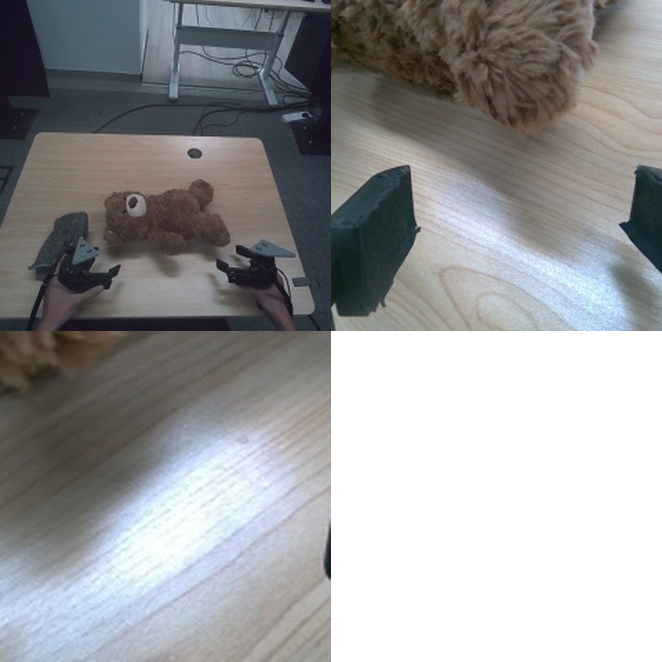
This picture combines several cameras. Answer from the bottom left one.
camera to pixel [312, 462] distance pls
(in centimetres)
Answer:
17.1cm
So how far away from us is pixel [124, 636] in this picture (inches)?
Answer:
5.3in
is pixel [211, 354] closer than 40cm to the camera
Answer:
Yes
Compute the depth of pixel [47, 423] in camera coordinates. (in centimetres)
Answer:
16.3cm
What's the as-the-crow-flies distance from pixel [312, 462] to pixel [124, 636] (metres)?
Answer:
0.081m
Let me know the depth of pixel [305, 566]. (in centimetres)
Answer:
15.2cm
